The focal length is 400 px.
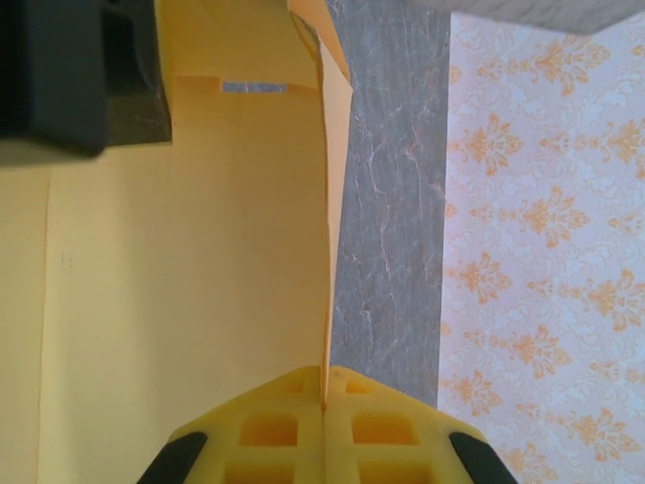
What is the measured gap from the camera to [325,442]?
6.1cm

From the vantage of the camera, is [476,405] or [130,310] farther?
[476,405]

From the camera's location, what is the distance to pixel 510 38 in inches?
14.42

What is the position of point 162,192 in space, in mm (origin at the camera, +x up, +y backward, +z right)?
(17, -141, -59)

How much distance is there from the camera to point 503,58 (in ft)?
1.224

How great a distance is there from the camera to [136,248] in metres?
0.143

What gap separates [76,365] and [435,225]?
1.088 ft

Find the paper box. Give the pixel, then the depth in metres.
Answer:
(192,262), 0.149 metres

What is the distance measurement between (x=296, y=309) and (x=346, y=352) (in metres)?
0.157

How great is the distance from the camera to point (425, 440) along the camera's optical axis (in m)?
0.062

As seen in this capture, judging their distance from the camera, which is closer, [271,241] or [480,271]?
[271,241]

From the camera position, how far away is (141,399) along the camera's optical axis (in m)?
0.151

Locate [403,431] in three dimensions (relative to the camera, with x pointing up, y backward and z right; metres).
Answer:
(-0.035, -0.071, 0.014)

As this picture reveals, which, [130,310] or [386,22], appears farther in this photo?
[386,22]

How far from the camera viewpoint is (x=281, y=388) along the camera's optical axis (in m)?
0.079

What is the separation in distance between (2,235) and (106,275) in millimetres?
33

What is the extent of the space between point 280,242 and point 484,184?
1.061 ft

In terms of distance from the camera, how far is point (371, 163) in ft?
0.950
